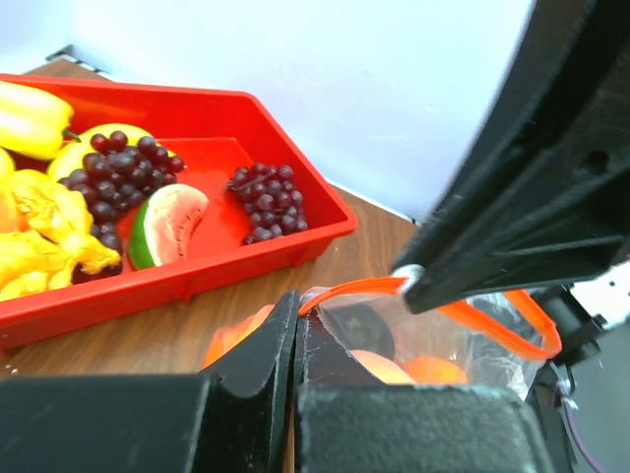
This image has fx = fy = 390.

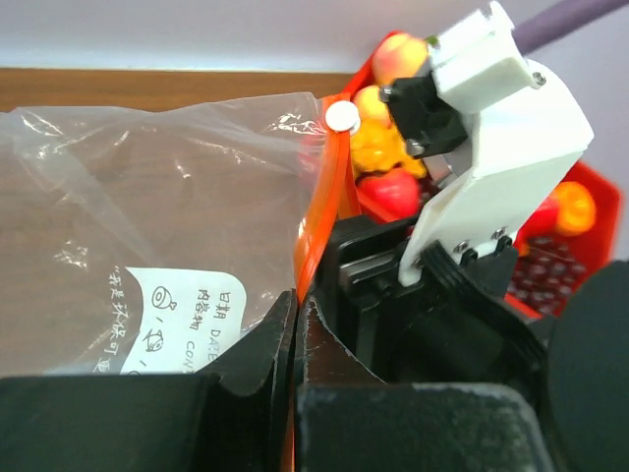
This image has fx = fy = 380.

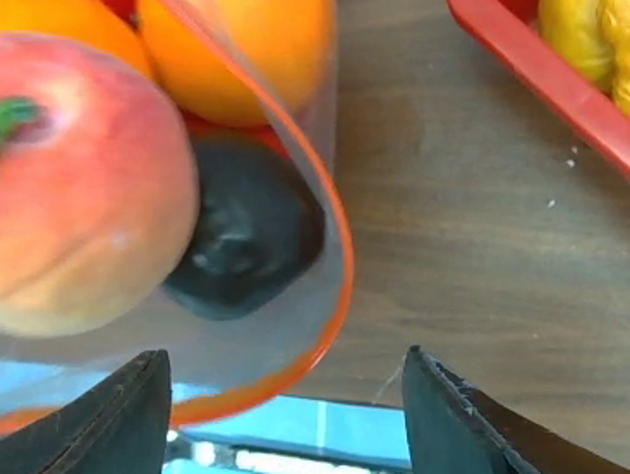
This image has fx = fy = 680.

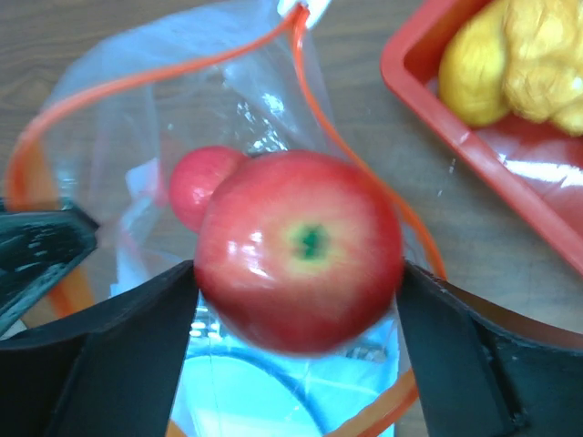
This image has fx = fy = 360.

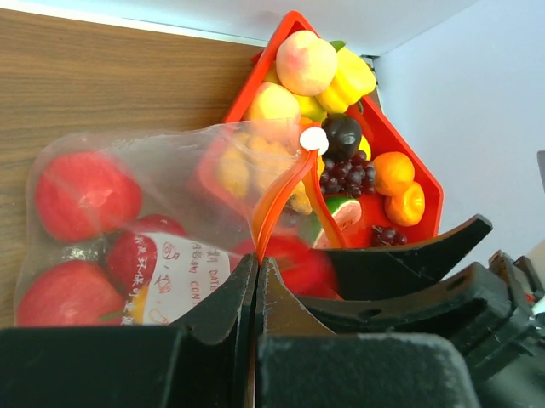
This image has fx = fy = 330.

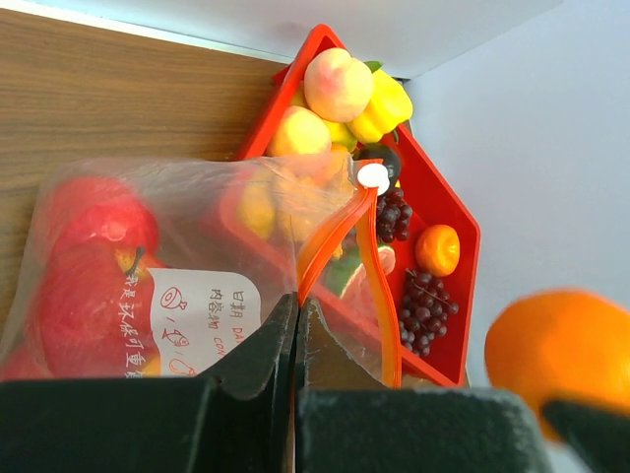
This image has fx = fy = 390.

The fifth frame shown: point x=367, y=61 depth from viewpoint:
71.6 cm
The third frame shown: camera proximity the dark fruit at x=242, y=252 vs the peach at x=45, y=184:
The peach
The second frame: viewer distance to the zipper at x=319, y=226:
13.7 cm
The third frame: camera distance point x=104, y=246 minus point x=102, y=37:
-6.9 cm
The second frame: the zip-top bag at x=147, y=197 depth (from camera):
30.1 cm
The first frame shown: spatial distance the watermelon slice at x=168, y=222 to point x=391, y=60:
41.0 cm
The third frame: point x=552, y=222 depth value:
31.6 cm
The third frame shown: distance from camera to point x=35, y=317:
15.1 cm
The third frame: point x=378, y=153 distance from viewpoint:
34.4 cm
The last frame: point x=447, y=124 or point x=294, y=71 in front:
Point x=294, y=71
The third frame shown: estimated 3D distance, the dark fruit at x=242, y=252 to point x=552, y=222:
17.7 cm
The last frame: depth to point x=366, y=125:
45.0 cm
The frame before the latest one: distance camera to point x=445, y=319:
10.7 cm
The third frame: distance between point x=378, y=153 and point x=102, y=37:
16.3 cm
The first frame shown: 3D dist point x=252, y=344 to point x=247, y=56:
61.3 cm
